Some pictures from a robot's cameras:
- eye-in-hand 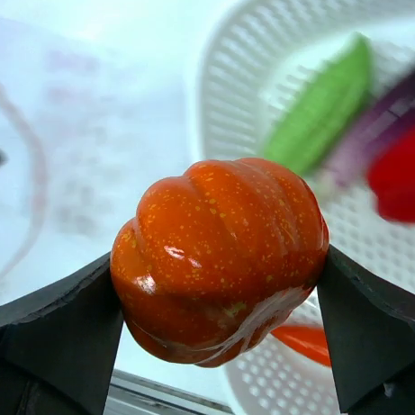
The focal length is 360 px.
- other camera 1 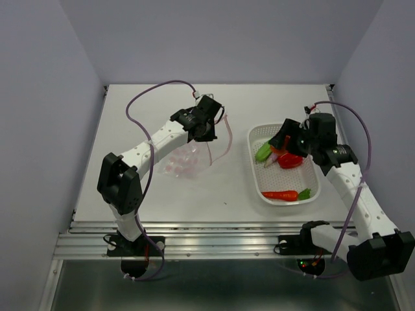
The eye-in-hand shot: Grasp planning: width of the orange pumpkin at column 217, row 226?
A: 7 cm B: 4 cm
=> A
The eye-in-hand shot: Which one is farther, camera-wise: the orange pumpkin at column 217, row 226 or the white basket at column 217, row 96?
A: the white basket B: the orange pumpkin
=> A
